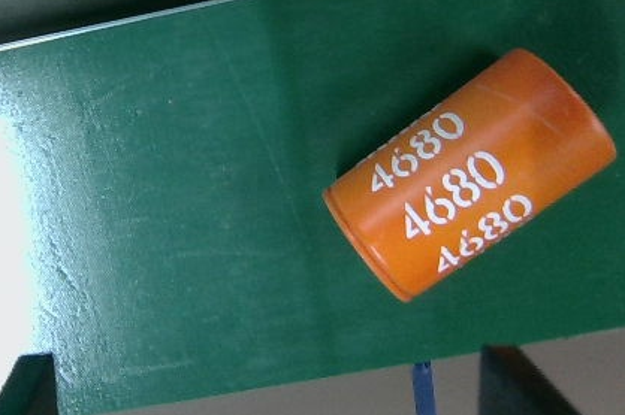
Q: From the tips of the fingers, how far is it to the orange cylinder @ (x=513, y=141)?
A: 10.5 centimetres.
